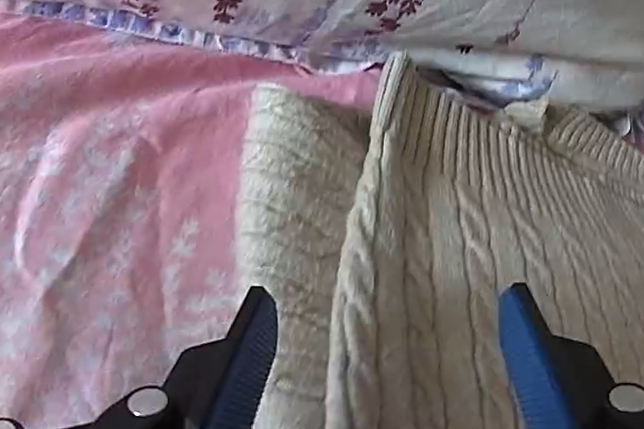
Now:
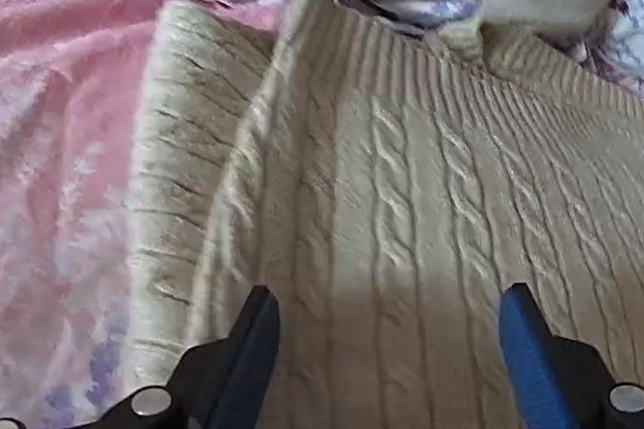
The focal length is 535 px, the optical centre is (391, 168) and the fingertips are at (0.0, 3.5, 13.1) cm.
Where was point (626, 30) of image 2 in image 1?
out of view
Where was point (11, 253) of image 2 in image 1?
[120, 342]
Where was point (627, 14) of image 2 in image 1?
out of view
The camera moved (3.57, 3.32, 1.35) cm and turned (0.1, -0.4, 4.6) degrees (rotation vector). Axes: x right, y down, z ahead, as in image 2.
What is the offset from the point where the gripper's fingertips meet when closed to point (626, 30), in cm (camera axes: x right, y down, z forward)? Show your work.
In image 1: out of view, so can't triangulate
Estimated depth ~ 31.0 cm
Right of the camera ~ 15.0 cm
Down from the camera ~ -8.8 cm
Offset = (right, down, depth) - fingertips = (15.0, -8.8, 31.0) - (0.0, 3.5, 13.1) = (15.0, -12.3, 17.9) cm
Is that point where the fingertips would close? no
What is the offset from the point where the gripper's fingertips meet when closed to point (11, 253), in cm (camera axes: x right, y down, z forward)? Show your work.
In image 1: (120, 342)
Lens distortion: too large to triangulate
Estimated depth ~ 12.6 cm
Right of the camera ~ -11.1 cm
Down from the camera ~ 2.5 cm
Offset = (right, down, depth) - fingertips = (-11.1, 2.5, 12.6) - (0.0, 3.5, 13.1) = (-11.1, -1.0, -0.5) cm
Is that point where the fingertips would close? no
